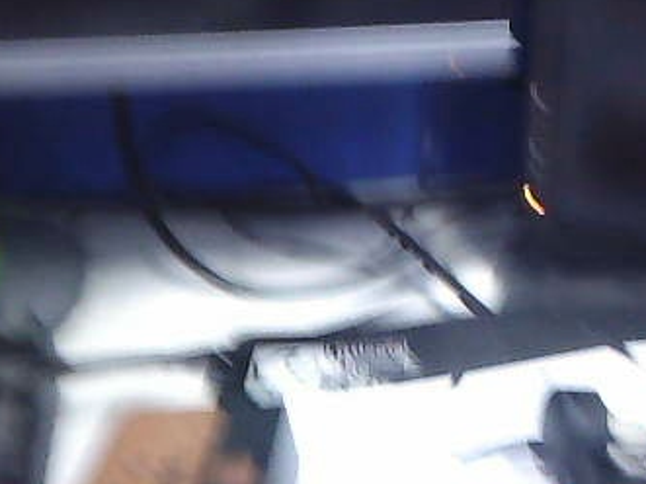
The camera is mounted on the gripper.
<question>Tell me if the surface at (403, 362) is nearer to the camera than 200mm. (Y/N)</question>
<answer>N</answer>
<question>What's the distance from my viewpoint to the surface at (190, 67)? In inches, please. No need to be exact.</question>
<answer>Looks like 15in.</answer>
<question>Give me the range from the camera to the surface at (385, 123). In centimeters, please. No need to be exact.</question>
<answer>57cm from the camera.</answer>
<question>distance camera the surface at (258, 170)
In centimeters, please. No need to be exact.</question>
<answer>The surface at (258, 170) sits about 58cm away.</answer>
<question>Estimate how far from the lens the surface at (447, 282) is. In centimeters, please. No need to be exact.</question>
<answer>I'd say 45cm.</answer>
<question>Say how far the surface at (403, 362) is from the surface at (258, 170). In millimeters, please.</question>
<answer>Somewhere around 209mm.</answer>
